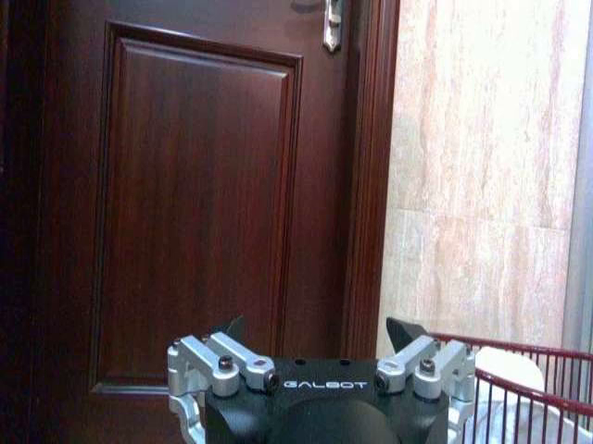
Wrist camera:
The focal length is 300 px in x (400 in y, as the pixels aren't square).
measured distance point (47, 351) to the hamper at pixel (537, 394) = 92.1 centimeters.
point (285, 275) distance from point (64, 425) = 55.1 centimeters.
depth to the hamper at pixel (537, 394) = 42.7 centimeters.
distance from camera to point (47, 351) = 65.1 centimeters.
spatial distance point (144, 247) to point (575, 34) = 107.5 centimeters.
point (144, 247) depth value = 68.3 centimeters.
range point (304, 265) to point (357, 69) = 36.3 centimeters.
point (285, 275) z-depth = 73.1 centimeters.
